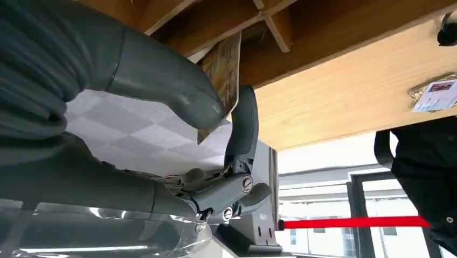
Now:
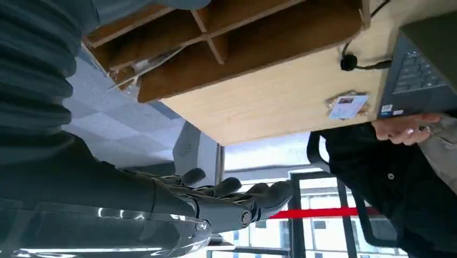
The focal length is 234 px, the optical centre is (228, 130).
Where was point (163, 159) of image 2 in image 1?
[214, 165]
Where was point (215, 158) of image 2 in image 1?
[268, 164]
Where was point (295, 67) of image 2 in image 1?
[369, 52]
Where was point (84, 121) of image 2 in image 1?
[142, 133]
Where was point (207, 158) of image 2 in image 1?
[261, 164]
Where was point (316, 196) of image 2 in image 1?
[383, 199]
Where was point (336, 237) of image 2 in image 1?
[413, 245]
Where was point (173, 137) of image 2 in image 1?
[223, 144]
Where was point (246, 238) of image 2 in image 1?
[304, 244]
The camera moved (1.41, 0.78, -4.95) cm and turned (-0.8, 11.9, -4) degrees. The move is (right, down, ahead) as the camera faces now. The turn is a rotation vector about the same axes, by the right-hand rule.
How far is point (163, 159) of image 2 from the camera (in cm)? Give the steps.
In image 1: (214, 165)
Lens distortion: small
Without the rotation = (214, 165) rotated by (0.8, -11.9, 4) degrees = (162, 160)
Disparity in x = 162 - 163 = -1 px, too small to triangulate
Depth ≈ 336.5 cm
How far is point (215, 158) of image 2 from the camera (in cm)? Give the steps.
In image 1: (268, 164)
Lens distortion: small
Without the rotation = (268, 164) rotated by (0.8, -11.9, 4) degrees = (217, 161)
Disparity in y = 161 - 158 = 3 px, too small to triangulate
Depth ≈ 153.6 cm
